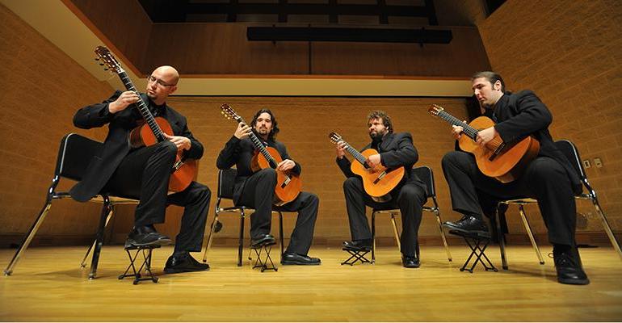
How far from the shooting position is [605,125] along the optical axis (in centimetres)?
308

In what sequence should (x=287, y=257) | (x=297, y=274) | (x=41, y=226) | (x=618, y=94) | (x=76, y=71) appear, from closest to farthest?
(x=297, y=274)
(x=287, y=257)
(x=618, y=94)
(x=41, y=226)
(x=76, y=71)

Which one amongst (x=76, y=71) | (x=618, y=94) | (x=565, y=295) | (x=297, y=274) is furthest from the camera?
(x=76, y=71)

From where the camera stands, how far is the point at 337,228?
4910mm

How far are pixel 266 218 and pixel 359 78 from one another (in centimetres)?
344

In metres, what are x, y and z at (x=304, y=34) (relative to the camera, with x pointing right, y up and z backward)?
(-0.10, 2.01, -4.71)

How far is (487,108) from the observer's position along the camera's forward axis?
1.91 meters

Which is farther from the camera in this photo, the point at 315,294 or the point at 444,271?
the point at 444,271

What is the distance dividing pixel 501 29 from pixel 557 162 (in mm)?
2968

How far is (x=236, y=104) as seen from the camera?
5.34 meters

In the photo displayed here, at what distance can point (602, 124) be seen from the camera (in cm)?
310

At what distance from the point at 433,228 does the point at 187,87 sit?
15.4ft

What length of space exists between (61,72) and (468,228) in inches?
192

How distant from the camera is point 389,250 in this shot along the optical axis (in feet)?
12.4

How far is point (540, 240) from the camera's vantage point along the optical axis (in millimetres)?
3980

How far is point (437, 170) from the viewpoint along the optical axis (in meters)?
5.17

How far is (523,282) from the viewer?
1.31 metres

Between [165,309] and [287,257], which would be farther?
[287,257]

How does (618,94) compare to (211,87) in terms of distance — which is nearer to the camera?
(618,94)

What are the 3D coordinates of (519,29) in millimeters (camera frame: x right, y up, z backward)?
(2444, 1552, -3496)

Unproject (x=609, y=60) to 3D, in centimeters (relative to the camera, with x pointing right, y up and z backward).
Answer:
(288, 98, -287)

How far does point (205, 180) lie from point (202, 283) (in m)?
3.89

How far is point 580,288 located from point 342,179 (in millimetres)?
4023
